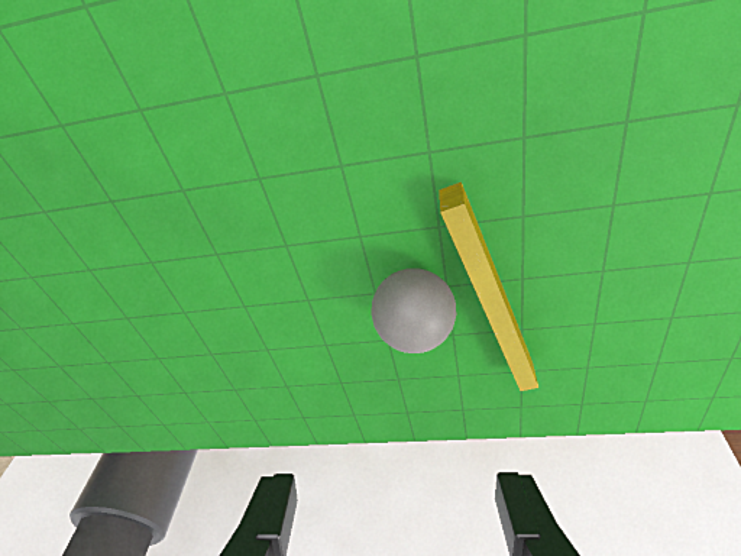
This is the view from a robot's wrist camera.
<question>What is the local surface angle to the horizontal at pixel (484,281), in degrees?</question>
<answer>0 deg</answer>
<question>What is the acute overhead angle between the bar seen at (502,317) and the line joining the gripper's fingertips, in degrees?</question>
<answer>67 deg</answer>
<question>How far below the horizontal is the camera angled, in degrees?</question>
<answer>49 deg</answer>
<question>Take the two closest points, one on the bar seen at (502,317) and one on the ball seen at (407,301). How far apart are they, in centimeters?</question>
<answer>1.0 cm</answer>
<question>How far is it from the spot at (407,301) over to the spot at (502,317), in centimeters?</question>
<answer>5.3 cm</answer>
